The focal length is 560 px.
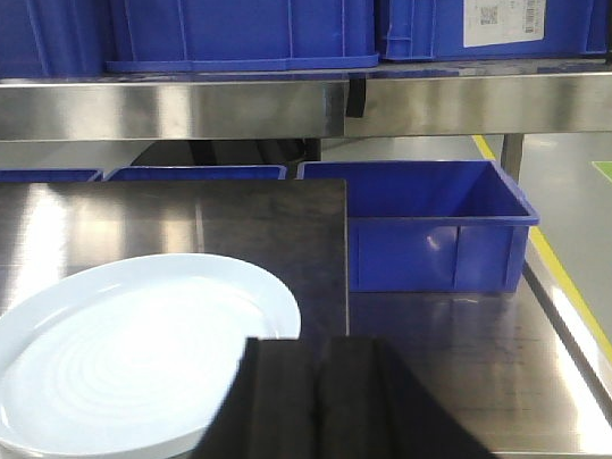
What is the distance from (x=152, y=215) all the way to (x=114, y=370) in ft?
0.736

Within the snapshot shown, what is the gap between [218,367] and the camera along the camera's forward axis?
0.323 metres

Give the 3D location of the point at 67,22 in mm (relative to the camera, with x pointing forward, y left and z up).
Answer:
(630, 263, 230)

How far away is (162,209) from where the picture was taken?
0.538 metres

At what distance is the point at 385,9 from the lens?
0.704 m

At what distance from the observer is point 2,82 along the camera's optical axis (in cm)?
59.7

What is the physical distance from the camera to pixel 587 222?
1.894 m

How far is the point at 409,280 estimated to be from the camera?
110.1cm

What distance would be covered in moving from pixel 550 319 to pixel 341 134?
0.649 metres

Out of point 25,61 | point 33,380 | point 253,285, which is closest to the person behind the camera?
point 33,380

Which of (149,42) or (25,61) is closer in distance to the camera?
(25,61)

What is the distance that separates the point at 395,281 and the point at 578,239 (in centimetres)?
98.5

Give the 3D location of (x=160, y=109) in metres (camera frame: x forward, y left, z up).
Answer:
(0.569, 0.146, 0.121)

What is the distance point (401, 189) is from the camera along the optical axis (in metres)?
1.291

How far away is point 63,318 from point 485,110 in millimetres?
412

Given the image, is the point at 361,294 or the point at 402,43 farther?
the point at 361,294

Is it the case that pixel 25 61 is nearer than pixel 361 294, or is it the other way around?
pixel 25 61

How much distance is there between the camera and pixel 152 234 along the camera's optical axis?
1.612 feet

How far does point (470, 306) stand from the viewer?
3.482 ft

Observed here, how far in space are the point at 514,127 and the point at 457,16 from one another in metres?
0.216

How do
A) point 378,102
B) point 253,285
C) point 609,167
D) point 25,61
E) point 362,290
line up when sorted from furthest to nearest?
point 609,167, point 362,290, point 25,61, point 378,102, point 253,285

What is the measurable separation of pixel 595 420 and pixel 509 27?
1.820 ft

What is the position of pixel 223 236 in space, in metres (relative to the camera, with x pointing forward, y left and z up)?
(0.481, 0.071, -0.006)
